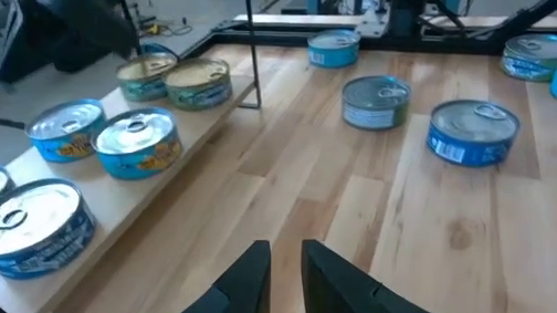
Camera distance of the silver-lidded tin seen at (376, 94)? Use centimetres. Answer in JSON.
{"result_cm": 44.8}
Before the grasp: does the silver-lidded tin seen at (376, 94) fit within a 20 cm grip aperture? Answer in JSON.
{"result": true}
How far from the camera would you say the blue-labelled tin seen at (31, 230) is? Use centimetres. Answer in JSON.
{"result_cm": 27.0}
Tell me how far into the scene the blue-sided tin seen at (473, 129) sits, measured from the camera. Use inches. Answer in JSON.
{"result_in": 14.6}
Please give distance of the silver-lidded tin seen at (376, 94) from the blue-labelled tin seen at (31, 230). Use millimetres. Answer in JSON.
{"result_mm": 398}
